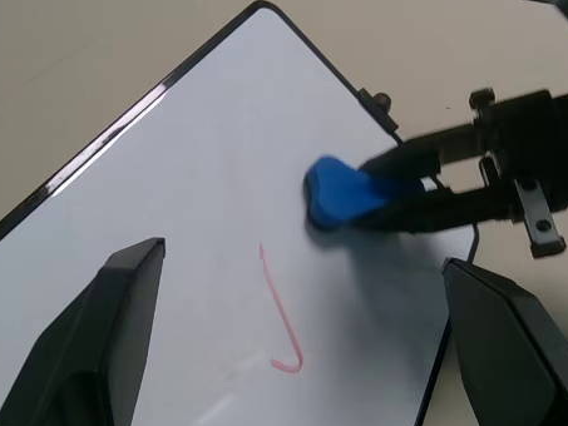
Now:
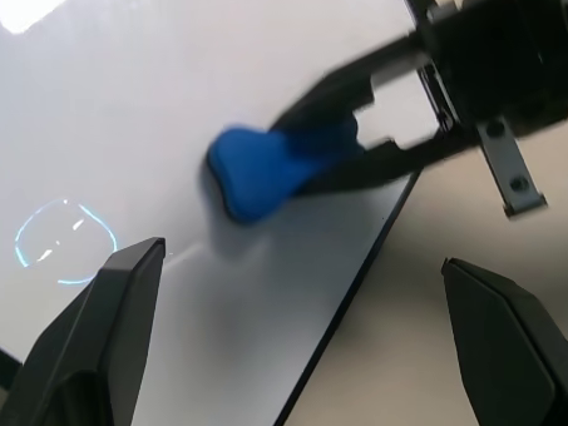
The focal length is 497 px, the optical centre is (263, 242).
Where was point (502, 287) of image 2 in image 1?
on the gripper
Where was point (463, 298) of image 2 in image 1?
on the gripper
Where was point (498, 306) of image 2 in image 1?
on the gripper
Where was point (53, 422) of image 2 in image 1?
on the gripper
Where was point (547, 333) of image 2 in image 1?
on the gripper
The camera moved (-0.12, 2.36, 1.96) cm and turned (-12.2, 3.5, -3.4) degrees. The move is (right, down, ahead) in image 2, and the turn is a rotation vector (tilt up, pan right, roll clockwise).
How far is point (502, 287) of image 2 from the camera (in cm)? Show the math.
In image 1: it moves with the camera, so can't triangulate
Depth by eye ≈ 10.1 cm
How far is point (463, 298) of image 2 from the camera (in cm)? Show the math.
In image 1: it moves with the camera, so can't triangulate
Depth by eye ≈ 11.2 cm
